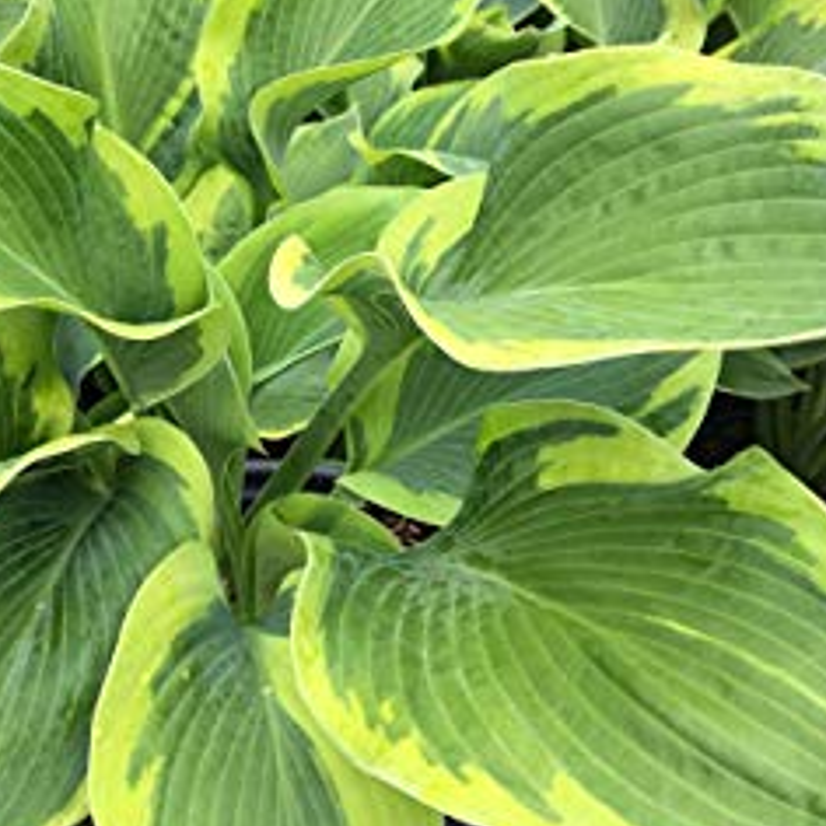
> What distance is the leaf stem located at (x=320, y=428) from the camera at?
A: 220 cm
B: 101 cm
B
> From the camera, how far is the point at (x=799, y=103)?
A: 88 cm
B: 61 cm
A
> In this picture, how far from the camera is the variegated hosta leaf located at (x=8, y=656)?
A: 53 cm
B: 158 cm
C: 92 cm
C
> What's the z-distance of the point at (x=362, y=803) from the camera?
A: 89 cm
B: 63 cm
A
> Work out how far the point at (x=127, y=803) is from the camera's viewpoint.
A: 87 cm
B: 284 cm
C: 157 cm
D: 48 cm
A
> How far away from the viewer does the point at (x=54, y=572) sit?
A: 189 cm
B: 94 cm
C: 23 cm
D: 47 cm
B
